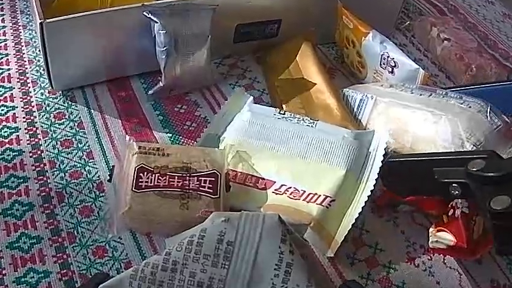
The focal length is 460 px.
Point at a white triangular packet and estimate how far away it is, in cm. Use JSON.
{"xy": [240, 287], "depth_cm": 12.4}
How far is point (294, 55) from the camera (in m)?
0.248
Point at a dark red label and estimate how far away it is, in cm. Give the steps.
Location: (173, 192)
Edge pixels: (133, 177), (221, 184)
Span in pixels = sqrt((221 - 133)^2 + (184 - 177)^2) = 88 px
True span ≈ 3.5 cm
Distance = focal length * true span / span in pixels = 460 * 3.5 / 88 = 18.3 cm
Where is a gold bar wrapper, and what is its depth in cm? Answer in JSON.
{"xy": [304, 80], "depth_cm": 23.6}
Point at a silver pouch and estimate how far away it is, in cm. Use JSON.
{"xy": [182, 46], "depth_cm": 22.2}
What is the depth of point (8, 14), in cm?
28.5
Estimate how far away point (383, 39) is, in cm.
22.8
